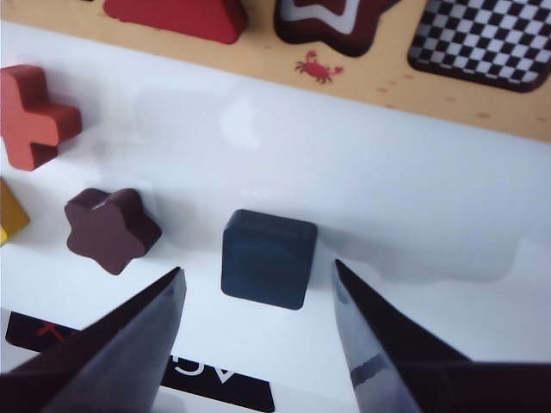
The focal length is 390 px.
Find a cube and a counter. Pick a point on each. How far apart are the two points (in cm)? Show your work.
Cube: pixel (268, 258), depth: about 13.7 cm
Counter: pixel (448, 224), depth: about 13.1 cm
Difference in the image plane: about 6.1 cm
Depth difference = 13.7 - 13.1 = 0.6 cm
Total distance = sqrt(difference in the image plane^2 + depth difference^2) = sqrt(6.1^2 + 0.6^2) = 6.1 cm
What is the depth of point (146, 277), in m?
0.171
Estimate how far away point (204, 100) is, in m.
0.125
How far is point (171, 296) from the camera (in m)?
0.121
